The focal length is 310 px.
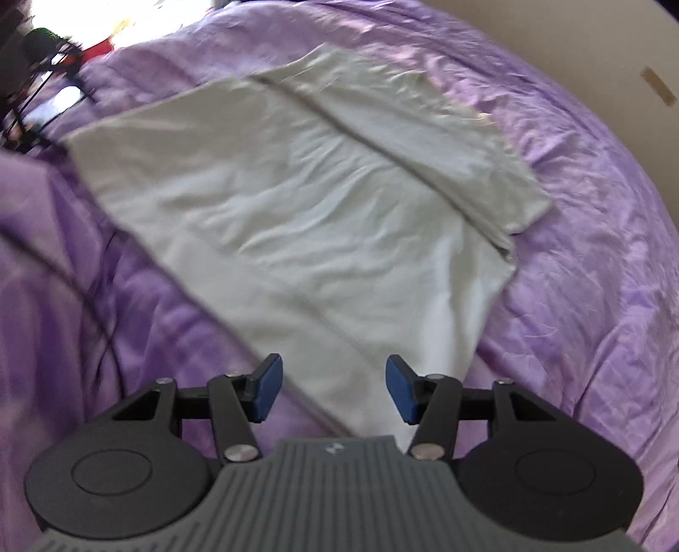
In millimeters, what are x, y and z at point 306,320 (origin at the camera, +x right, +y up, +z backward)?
(-18, -22, -201)

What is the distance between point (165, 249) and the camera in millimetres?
214

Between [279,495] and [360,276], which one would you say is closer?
[279,495]

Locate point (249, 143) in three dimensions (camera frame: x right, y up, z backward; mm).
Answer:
(-111, 183, -374)

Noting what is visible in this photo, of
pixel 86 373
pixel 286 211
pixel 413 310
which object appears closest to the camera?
pixel 86 373

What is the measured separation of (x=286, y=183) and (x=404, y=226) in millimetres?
144

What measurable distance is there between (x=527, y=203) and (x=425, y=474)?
1.724ft

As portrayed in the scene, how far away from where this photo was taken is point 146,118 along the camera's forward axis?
317 millimetres

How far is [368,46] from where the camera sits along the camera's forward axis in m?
0.579

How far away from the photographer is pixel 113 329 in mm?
184

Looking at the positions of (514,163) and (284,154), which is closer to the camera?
(284,154)

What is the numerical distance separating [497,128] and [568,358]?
1.492ft

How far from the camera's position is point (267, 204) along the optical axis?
31.3 cm

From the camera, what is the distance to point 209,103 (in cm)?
37.7

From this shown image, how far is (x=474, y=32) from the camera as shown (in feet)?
2.736

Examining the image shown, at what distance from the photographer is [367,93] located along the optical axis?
1.608 feet

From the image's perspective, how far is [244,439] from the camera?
61 mm

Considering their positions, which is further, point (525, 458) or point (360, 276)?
point (360, 276)

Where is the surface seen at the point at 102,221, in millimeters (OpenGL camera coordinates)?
(-210, 57, -227)

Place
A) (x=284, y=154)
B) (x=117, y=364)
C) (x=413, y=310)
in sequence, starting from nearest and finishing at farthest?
(x=117, y=364), (x=413, y=310), (x=284, y=154)

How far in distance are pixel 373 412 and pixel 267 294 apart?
0.101 metres

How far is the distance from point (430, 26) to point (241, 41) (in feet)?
2.130

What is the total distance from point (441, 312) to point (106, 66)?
64.2cm
